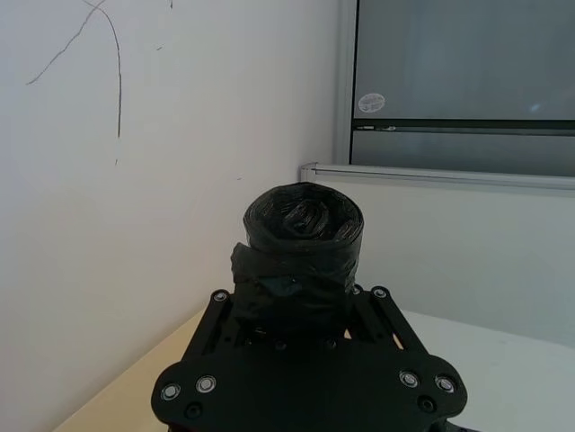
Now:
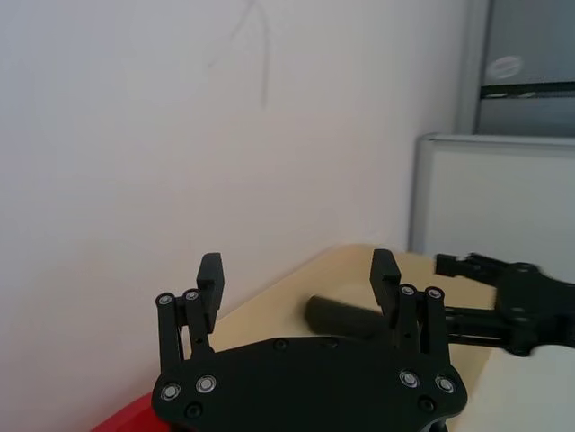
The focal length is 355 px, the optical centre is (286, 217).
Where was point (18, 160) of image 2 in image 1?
out of view
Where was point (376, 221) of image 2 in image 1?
hidden
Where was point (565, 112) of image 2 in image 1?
[420, 145]
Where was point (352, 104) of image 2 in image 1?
[230, 134]
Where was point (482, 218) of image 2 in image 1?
[361, 245]
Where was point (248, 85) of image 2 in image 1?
[95, 110]
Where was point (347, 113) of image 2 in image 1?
[225, 144]
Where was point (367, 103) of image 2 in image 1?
[247, 132]
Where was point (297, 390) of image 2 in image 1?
on the gripper
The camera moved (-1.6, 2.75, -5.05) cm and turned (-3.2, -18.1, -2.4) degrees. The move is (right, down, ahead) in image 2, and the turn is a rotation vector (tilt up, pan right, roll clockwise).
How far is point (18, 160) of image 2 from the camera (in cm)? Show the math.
Same point in image 1: out of view, so can't triangulate
Depth by eye: about 22.9 cm
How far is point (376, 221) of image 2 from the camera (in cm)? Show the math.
Same point in image 1: hidden, so can't triangulate
Depth by eye: about 66.0 cm
